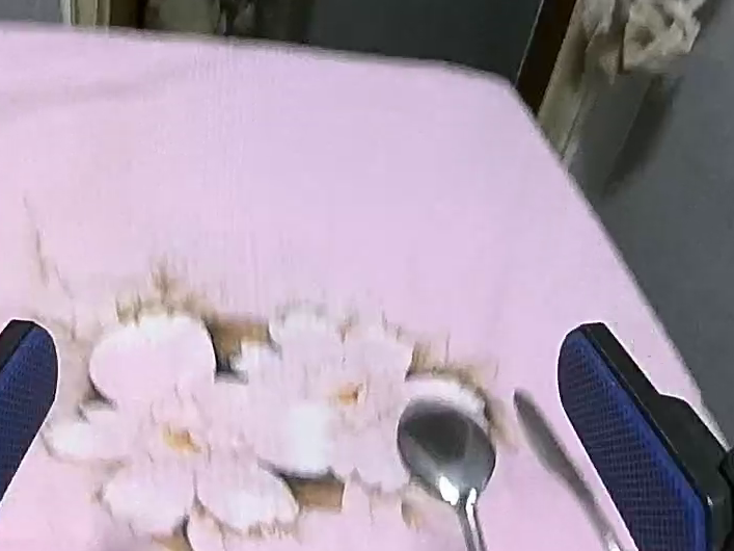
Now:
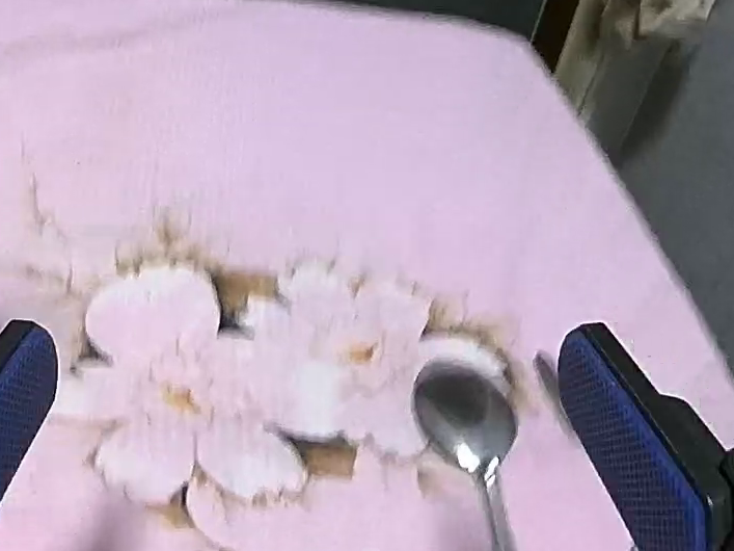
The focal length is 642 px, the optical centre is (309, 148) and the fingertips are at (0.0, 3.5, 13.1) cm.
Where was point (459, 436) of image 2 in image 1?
[440, 470]
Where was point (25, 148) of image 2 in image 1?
[28, 197]
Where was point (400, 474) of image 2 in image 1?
[385, 507]
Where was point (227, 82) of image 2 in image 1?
[219, 133]
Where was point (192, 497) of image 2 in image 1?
[193, 529]
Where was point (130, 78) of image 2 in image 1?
[126, 128]
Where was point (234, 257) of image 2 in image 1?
[228, 304]
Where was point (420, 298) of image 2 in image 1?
[404, 342]
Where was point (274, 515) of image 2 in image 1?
[269, 545]
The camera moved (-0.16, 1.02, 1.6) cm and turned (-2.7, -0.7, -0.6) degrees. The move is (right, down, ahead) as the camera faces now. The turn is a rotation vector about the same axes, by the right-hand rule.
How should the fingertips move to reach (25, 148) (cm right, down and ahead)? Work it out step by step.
Same point in image 1: (28, 197)
Lens distortion: too large to triangulate
Depth ~ 29.1 cm
Right of the camera ~ -13.8 cm
Down from the camera ~ 0.0 cm
From the fingertips = (right, down, depth) - fingertips = (-13.8, 0.0, 29.1) - (0.0, 3.5, 13.1) = (-13.8, -3.5, 16.0) cm
Between the fingers? no
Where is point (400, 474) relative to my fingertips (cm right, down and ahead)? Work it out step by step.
Same point in image 1: (385, 507)
Lens distortion: too large to triangulate
Depth ~ 19.6 cm
Right of the camera ~ 3.1 cm
Down from the camera ~ 11.0 cm
From the fingertips = (right, down, depth) - fingertips = (3.1, 11.0, 19.6) - (0.0, 3.5, 13.1) = (3.1, 7.5, 6.5) cm
Between the fingers? no
